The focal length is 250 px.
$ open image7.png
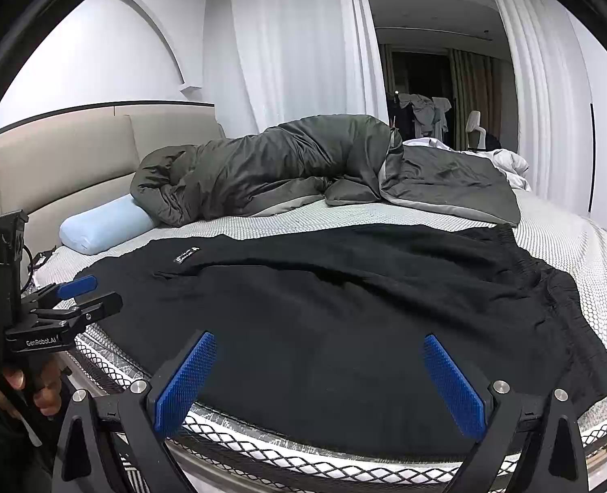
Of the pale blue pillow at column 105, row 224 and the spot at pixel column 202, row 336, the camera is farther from the pale blue pillow at column 105, row 224.
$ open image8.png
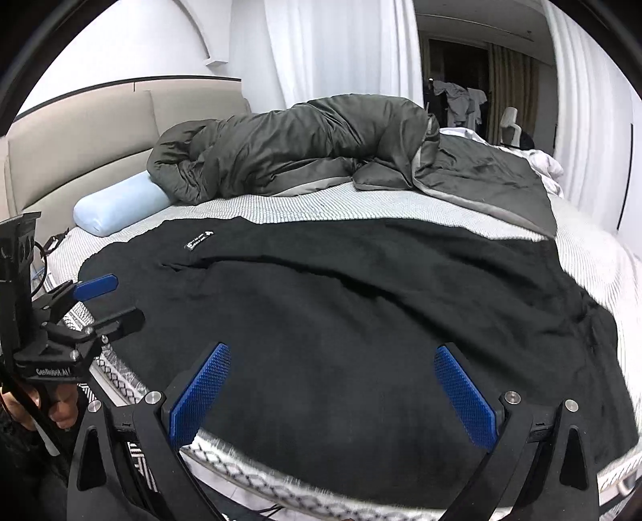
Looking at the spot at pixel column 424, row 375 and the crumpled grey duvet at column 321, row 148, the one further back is the crumpled grey duvet at column 321, row 148.
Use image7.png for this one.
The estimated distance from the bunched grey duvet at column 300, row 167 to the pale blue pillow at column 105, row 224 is 74.2 centimetres.
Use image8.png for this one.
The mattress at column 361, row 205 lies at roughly 59.3 centimetres from the camera.
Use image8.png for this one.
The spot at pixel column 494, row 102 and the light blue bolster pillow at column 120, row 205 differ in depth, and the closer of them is the light blue bolster pillow at column 120, row 205.
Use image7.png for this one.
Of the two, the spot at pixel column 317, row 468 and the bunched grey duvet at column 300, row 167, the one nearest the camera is the spot at pixel column 317, row 468.
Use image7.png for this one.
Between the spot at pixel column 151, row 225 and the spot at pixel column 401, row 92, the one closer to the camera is the spot at pixel column 151, row 225.
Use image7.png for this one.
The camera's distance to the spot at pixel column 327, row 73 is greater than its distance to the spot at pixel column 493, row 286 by 131.3 centimetres.
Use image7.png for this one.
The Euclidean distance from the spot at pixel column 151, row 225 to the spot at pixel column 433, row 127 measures 373.7 centimetres.
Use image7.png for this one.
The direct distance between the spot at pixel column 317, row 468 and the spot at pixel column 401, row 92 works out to 444.0 centimetres.
